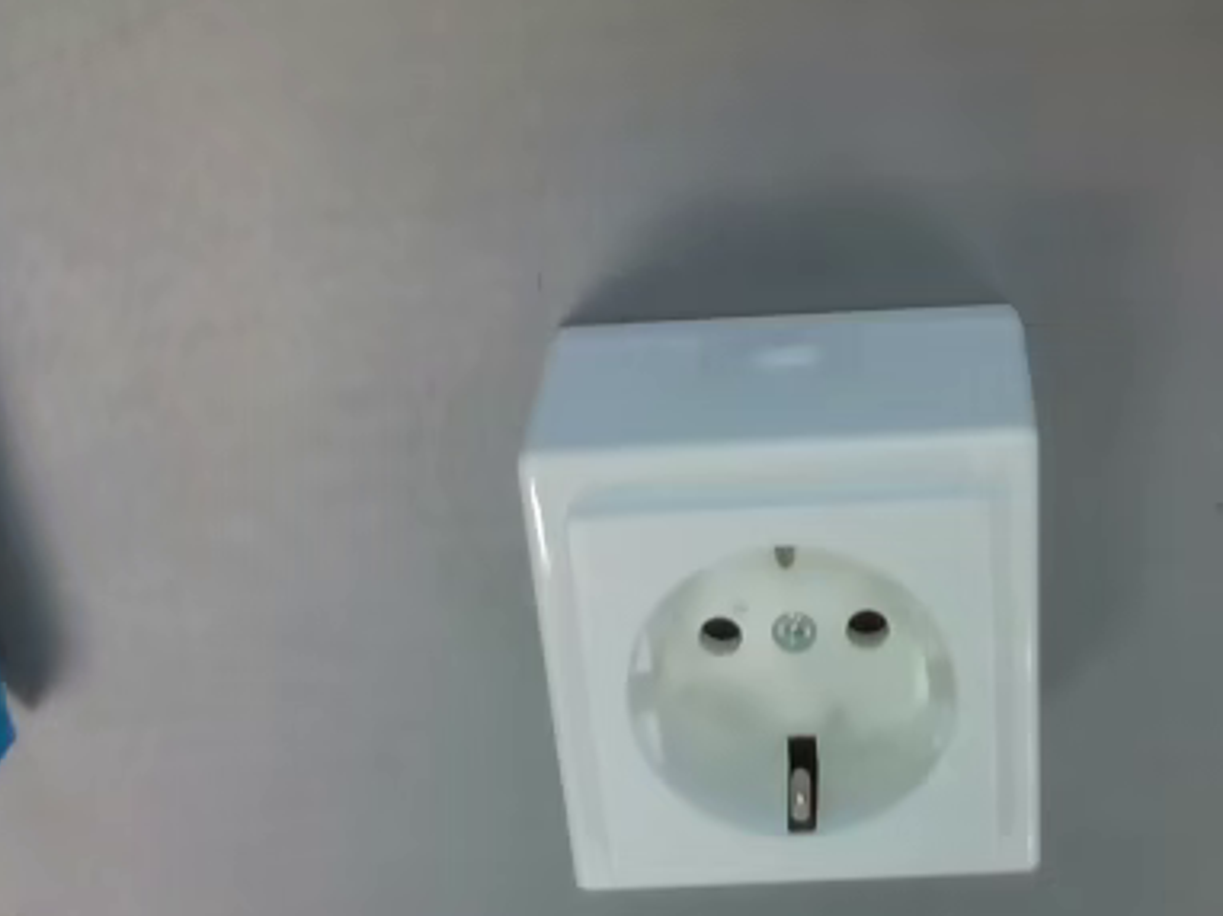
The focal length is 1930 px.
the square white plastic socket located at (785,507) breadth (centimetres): 5.9
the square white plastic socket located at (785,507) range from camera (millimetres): 223
